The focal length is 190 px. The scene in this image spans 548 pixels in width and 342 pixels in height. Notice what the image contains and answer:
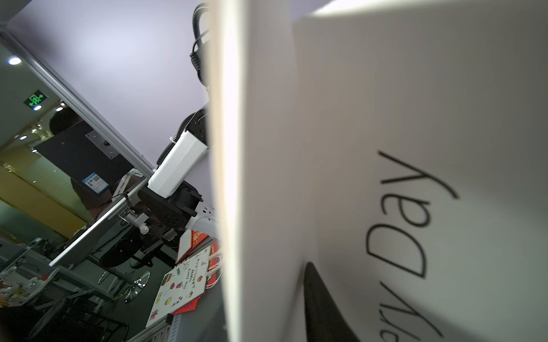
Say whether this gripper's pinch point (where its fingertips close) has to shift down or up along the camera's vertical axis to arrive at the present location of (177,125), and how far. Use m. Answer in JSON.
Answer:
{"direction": "up", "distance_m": 0.189}

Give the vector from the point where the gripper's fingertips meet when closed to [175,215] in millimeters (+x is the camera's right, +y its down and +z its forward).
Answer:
(-224, 53, 335)

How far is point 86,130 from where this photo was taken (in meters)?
0.706

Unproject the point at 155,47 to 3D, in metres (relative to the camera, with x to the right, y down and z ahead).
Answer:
(-0.372, -0.344, 0.593)

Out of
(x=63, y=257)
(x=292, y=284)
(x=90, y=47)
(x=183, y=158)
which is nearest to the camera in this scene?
(x=292, y=284)

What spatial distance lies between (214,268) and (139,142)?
20.91 inches

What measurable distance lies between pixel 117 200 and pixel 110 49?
0.506m

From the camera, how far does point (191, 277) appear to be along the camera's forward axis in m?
0.808

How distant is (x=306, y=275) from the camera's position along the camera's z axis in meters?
0.083

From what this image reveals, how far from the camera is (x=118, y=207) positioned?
740mm

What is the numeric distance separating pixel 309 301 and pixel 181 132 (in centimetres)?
33.9

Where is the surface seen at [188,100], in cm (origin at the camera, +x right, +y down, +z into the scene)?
(-30.4, -21.4, 66.9)

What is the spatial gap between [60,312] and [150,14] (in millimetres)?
2997

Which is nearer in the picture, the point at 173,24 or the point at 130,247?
the point at 173,24

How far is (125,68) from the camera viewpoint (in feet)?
1.970

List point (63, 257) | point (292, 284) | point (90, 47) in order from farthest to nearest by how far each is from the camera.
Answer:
1. point (63, 257)
2. point (90, 47)
3. point (292, 284)

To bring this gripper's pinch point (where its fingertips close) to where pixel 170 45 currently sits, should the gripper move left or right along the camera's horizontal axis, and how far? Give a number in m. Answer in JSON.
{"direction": "left", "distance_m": 0.328}

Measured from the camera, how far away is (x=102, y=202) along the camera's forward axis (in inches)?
29.67

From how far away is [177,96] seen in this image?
0.658 metres

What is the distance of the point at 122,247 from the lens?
1.293 m

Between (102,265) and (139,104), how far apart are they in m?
1.248

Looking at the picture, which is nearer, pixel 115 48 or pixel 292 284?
pixel 292 284

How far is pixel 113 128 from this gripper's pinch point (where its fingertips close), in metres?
0.808

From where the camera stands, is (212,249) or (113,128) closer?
(113,128)

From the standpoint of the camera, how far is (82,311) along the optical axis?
2.161 m

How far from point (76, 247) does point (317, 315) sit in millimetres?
957

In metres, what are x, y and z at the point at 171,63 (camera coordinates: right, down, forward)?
(-0.336, -0.308, 0.619)
